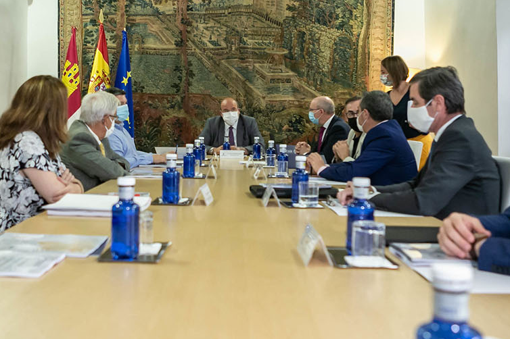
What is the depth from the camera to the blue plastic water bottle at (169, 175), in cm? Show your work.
Opposite edges: (171, 152), (171, 204)
Actual size across the line of sight: about 23.3 cm
Size in pixels = 204 - 152 = 52 px
Focal length: about 660 px
Depth = focal length * actual size / size in pixels = 660 * 23.3 / 52 = 295.7 cm
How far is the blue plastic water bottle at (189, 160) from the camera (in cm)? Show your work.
Opposite edges: (189, 143), (189, 178)
Actual size across the line of sight: about 22.6 cm
Size in pixels = 178 - 143 = 35 px
Depth = focal length * actual size / size in pixels = 660 * 22.6 / 35 = 426.2 cm
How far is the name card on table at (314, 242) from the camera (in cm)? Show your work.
Opposite edges: (308, 224), (330, 265)
Actual size across the line of sight: about 12.7 cm
Size in pixels = sqrt((330 - 308)^2 + (265 - 224)^2) = 47 px
Depth = focal length * actual size / size in pixels = 660 * 12.7 / 47 = 178.3 cm
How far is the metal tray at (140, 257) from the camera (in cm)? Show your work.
Opposite edges: (98, 257), (164, 252)
Actual size across the line of sight: about 18.1 cm
Size in pixels = sqrt((164 - 98)^2 + (257 - 252)^2) = 66 px
Depth = focal length * actual size / size in pixels = 660 * 18.1 / 66 = 181.0 cm
